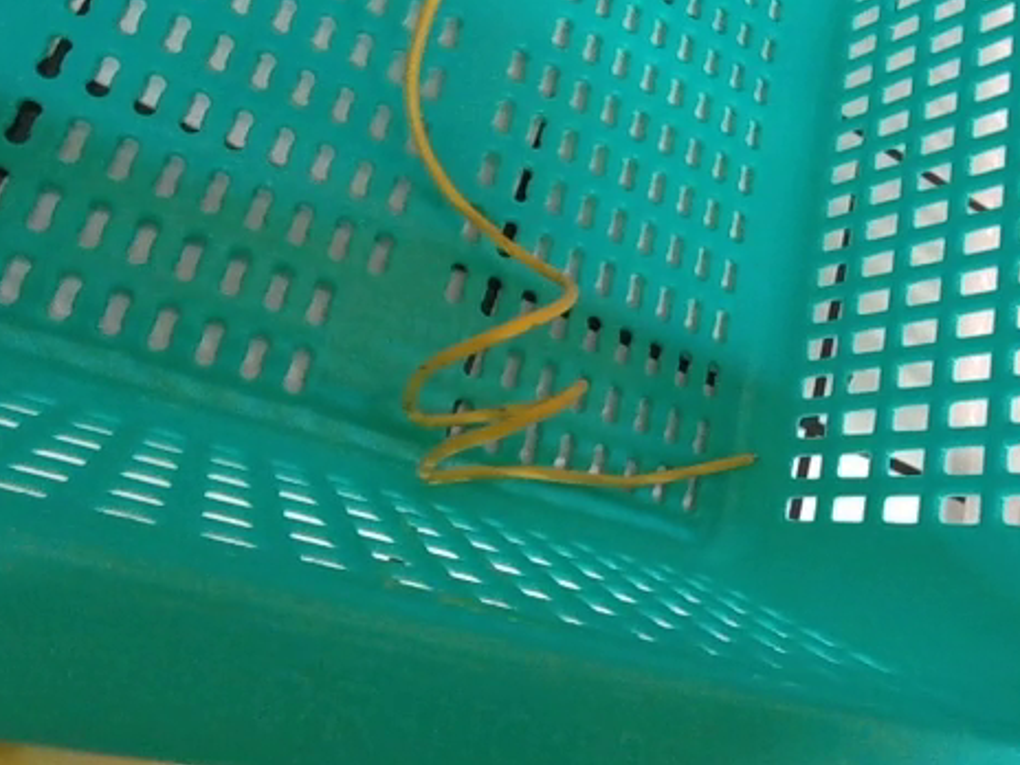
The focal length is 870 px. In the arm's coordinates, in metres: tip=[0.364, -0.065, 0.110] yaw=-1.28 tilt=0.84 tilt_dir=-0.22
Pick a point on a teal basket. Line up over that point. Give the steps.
Teal basket: at (871, 128)
Going straight down, the gripper lands at: (604, 690)
Error right in the image ≈ 0.122 m
Error up in the image ≈ 0.136 m
Image right, in the arm's axes = (cos(yaw), sin(yaw)) = (cos(-1.28), sin(-1.28)) = (0.287, -0.958)
Image up, in the arm's axes = (-sin(yaw), cos(yaw)) = (0.958, 0.287)
Move = error right * image right + error up * image up = 0.122 * (0.287, -0.958) + 0.136 * (0.958, 0.287) = (0.165, -0.078) m
Goal = tip + move = (0.364, -0.065) + (0.165, -0.078) = (0.529, -0.143) m
Distance to move = sqrt(0.165^2 + (-0.078)^2) = 0.183 m
Already lined up (within 0.02 m)? 0.183 >= 0.02, so no
